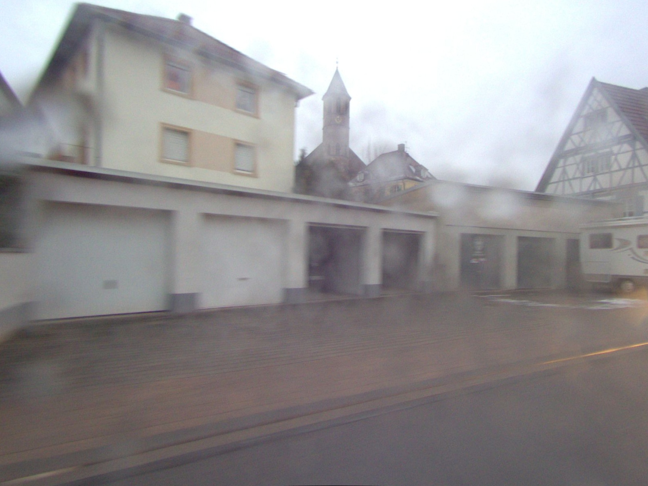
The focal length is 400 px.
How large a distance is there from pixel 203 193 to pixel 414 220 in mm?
7495

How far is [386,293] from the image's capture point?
41.9 ft

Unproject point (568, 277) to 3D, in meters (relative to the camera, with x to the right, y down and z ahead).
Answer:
(11.24, 1.52, 17.98)

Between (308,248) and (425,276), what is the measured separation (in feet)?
14.5

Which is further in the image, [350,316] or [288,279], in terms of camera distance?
[288,279]

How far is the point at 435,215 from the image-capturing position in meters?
14.4

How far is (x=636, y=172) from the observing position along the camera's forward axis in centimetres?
1981

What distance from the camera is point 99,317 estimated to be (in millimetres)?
7789

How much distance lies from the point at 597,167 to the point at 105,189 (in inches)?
968

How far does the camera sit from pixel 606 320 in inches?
313

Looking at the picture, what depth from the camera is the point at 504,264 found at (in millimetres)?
16080

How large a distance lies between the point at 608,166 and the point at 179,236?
22911 millimetres

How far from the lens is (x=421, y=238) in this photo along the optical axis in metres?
14.2

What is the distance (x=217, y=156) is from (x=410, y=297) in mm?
11448

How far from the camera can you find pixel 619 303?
10.3m

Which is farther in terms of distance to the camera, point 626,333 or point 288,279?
point 288,279

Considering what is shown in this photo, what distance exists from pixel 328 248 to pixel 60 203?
838cm

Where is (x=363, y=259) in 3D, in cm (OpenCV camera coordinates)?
(121, 50, 1231)

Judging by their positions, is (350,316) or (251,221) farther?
(251,221)

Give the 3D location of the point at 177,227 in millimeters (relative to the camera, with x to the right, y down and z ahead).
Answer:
(-3119, -308, 8598)

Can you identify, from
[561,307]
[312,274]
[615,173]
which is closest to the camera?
[561,307]

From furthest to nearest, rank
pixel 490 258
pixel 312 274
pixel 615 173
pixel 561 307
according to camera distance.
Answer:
pixel 615 173 > pixel 490 258 > pixel 312 274 > pixel 561 307

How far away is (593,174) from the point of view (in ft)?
72.7
